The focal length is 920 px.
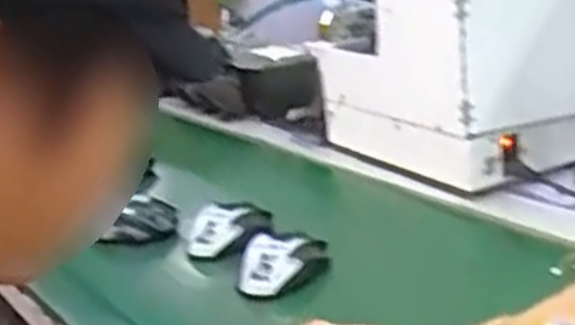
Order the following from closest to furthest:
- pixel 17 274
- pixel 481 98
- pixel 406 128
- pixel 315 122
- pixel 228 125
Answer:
1. pixel 17 274
2. pixel 481 98
3. pixel 406 128
4. pixel 315 122
5. pixel 228 125

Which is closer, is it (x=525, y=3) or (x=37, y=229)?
(x=37, y=229)

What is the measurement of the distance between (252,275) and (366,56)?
0.406 m

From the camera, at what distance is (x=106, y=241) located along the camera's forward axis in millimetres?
1019

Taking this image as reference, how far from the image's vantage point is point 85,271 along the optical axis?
1.006m

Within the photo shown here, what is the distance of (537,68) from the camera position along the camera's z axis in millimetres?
1035

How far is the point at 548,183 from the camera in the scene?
3.524 ft

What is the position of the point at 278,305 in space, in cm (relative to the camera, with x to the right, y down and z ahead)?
(-0.9, 14.4, 93.3)

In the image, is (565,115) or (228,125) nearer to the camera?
(565,115)

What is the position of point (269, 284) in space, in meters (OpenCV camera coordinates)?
(-0.017, 0.118, 0.900)

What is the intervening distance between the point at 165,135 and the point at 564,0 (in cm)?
84.4

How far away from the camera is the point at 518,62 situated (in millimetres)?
1019

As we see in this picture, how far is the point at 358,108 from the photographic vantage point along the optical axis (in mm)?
1237

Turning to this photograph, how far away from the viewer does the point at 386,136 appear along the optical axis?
1167mm

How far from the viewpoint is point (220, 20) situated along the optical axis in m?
1.811

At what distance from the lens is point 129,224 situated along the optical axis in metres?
1.035

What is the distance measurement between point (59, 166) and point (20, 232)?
49 millimetres

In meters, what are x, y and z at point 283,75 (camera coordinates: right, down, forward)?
(-0.002, -0.048, 0.506)

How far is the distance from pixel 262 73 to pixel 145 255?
0.603 m

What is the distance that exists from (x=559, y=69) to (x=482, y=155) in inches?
5.30

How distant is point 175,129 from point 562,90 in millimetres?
794

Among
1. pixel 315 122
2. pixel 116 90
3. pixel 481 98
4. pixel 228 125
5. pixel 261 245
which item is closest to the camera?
pixel 116 90

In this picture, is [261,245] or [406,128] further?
[406,128]
